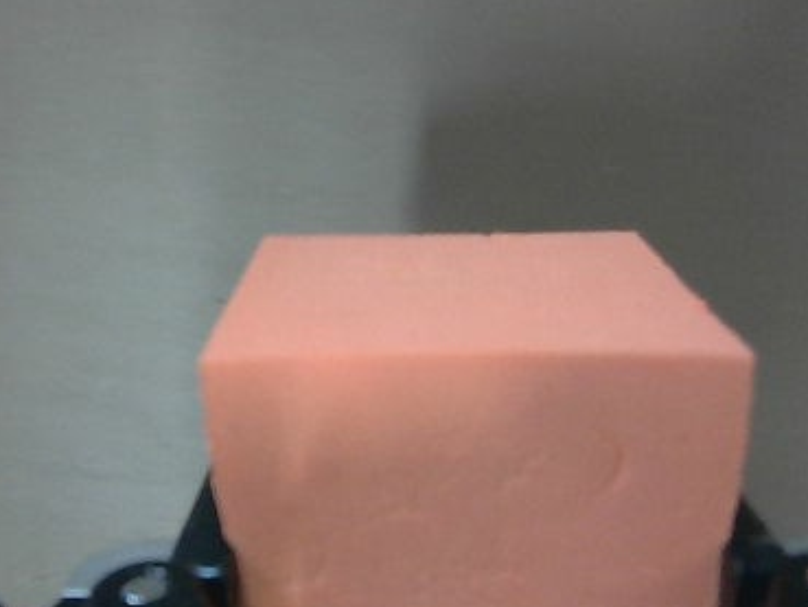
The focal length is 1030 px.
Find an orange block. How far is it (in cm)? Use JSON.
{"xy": [478, 439], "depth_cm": 11.9}
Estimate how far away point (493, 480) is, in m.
0.12
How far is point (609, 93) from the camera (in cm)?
23.9
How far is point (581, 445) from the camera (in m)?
0.12
